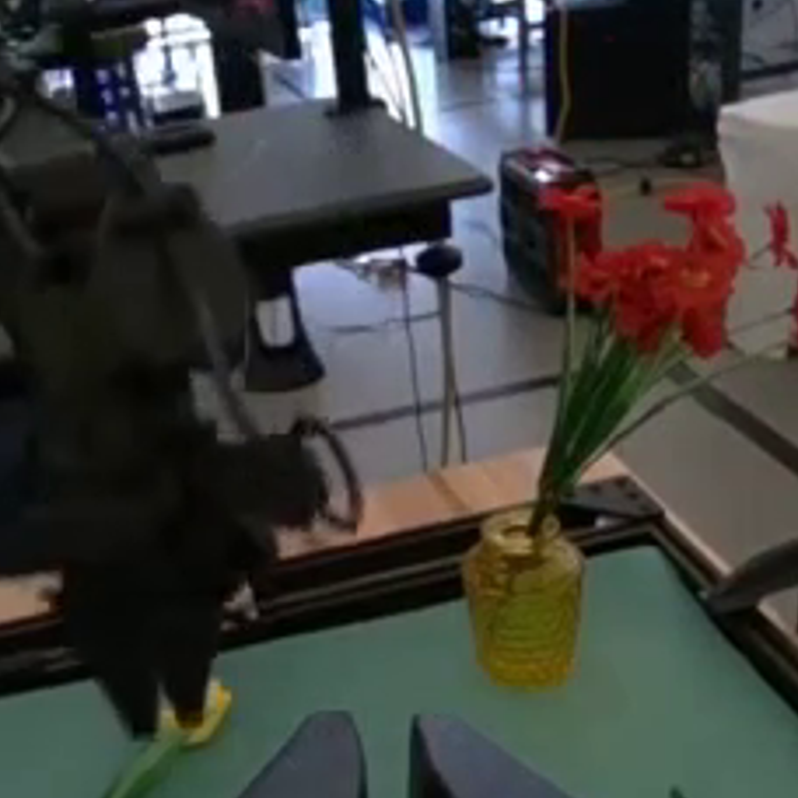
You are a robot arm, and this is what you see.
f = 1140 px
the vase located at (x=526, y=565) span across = 7cm
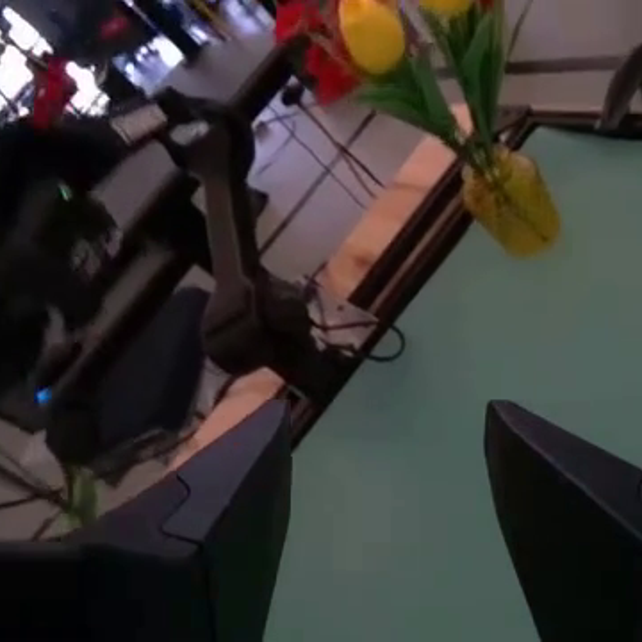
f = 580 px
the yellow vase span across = 6cm
